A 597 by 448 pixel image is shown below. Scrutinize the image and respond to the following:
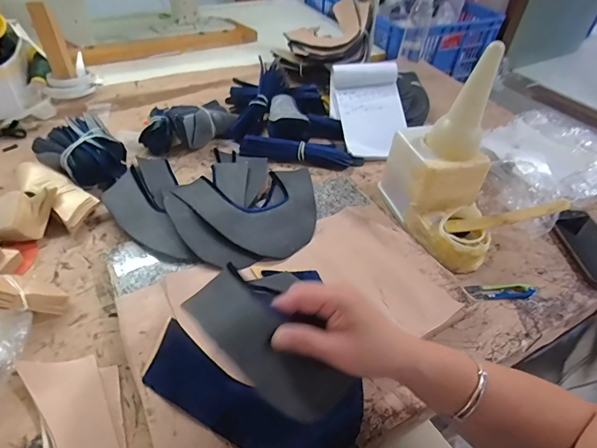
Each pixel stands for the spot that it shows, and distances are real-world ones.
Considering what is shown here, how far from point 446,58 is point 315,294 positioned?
3.643 ft

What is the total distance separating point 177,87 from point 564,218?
0.80m

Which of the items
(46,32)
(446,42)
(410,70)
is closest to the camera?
(46,32)

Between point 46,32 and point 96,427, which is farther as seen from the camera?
point 46,32

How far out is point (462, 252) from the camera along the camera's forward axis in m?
0.53

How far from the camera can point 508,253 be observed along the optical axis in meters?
0.58

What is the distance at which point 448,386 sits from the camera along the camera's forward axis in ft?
1.06

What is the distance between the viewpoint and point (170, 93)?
827mm

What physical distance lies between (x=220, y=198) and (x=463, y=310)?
363 mm

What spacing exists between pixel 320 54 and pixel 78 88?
20.05 inches

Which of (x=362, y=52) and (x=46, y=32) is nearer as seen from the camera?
(x=46, y=32)

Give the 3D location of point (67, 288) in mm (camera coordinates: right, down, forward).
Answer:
(-293, 82, 483)

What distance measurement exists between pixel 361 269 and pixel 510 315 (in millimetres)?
204

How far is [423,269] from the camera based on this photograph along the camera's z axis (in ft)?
1.70

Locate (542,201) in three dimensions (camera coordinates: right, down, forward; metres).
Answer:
(0.381, -0.035, 0.597)

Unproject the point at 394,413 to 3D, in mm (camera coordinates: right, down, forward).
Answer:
(102, 201, 406)

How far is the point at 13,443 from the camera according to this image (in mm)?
362

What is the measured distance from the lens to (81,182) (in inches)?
23.88

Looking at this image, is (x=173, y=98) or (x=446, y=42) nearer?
(x=173, y=98)

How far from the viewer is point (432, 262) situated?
0.53 m

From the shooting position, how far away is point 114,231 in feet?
1.83

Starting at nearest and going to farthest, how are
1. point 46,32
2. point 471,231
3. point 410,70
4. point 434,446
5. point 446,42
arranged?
1. point 434,446
2. point 471,231
3. point 46,32
4. point 410,70
5. point 446,42

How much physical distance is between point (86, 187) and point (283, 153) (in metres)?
0.33
